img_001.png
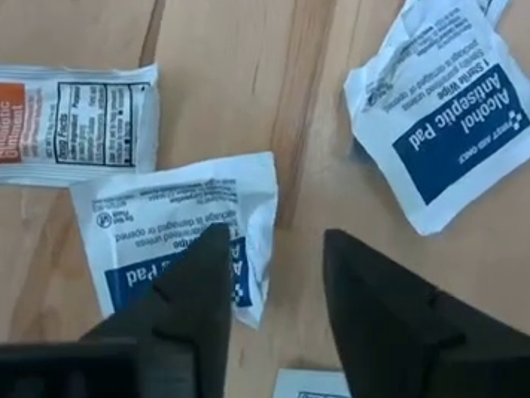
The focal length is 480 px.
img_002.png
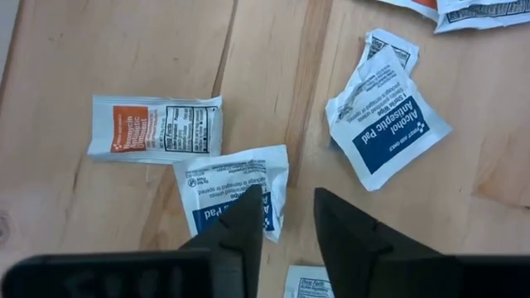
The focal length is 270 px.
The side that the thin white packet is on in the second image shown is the right.
